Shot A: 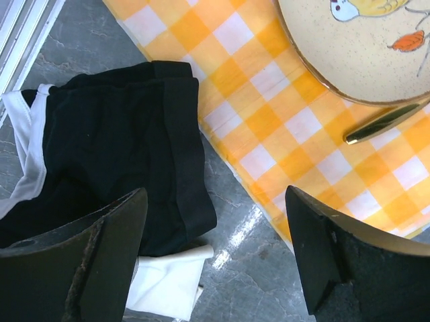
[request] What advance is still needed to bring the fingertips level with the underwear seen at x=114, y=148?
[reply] Roughly 4.5cm
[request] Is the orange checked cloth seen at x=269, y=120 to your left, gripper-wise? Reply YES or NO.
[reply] NO
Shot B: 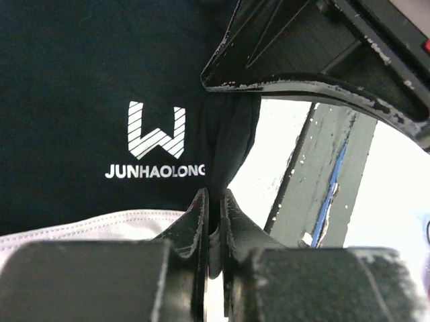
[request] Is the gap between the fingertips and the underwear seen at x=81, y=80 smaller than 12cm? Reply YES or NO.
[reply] YES
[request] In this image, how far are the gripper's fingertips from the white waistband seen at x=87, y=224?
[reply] Roughly 6.6cm
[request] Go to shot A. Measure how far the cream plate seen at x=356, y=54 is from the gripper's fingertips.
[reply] Roughly 17.3cm
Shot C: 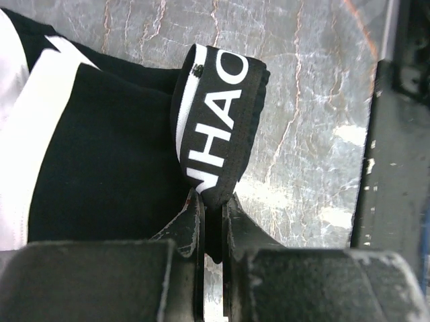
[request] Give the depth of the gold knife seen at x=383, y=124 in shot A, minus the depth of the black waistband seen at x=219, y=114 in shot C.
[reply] 11.3cm
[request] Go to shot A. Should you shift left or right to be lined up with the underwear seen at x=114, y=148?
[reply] Left
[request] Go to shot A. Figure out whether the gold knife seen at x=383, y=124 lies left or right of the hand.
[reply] Right
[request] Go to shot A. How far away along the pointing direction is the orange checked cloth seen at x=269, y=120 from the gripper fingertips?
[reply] Roughly 9.7cm
